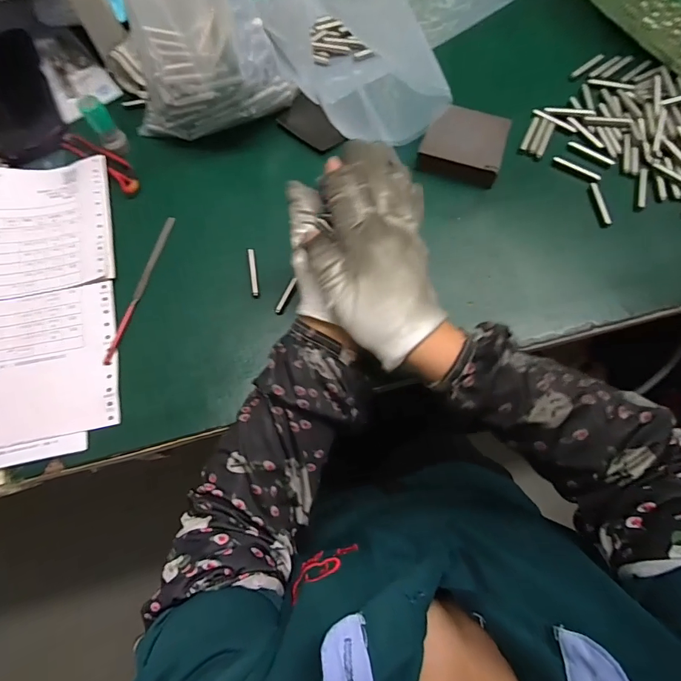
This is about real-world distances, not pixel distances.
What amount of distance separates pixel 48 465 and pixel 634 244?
0.577 meters

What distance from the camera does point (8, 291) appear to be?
39.6 cm

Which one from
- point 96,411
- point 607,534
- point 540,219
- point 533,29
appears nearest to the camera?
point 607,534

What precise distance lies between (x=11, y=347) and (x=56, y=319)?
0.046 meters

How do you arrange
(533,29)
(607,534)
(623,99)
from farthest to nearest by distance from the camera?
(533,29)
(623,99)
(607,534)

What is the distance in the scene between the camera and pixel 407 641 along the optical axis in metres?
0.196

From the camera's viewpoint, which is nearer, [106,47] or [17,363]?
[17,363]

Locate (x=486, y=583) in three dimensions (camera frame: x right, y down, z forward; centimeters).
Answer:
(8.1, 13.5, 23.1)

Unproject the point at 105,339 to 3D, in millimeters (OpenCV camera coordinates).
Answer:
(-215, -1, 381)

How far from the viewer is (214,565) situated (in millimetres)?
252

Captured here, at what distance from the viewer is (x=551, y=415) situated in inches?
10.30

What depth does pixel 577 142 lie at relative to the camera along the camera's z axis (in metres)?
0.444

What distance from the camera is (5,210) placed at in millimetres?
416

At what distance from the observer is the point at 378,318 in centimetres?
27.2

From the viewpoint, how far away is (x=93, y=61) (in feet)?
1.597

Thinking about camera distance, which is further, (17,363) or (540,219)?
(540,219)

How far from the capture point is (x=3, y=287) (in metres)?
0.396

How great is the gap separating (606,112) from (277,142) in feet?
1.197

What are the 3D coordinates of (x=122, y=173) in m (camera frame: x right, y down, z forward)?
(-0.223, -0.171, 0.425)

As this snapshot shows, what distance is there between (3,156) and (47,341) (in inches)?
8.69

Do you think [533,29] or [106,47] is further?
[533,29]

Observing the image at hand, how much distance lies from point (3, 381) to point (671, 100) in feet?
2.351

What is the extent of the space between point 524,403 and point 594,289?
19.3cm
